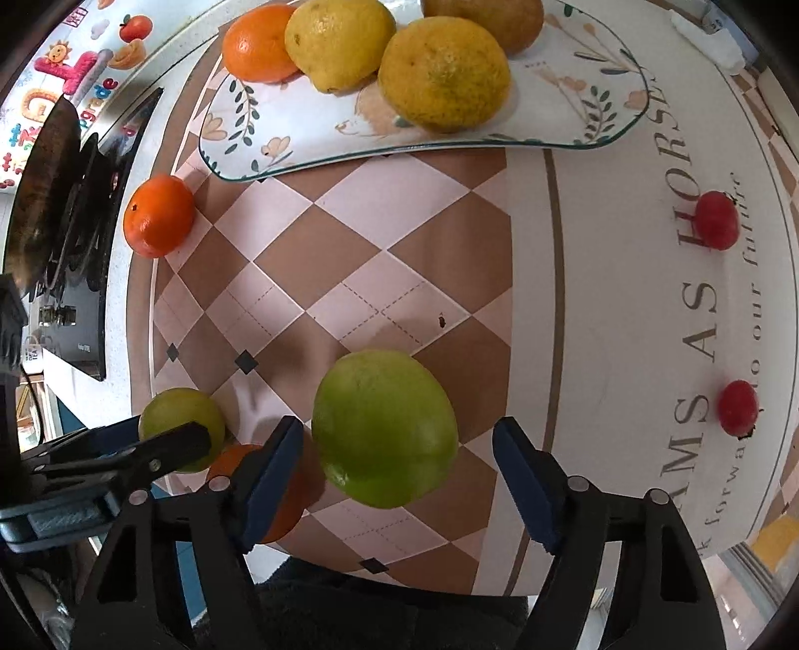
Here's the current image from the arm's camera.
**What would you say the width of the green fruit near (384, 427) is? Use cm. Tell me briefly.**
The green fruit near (384, 427): about 5.0 centimeters.

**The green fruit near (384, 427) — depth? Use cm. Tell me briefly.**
About 9.4 centimeters from the camera.

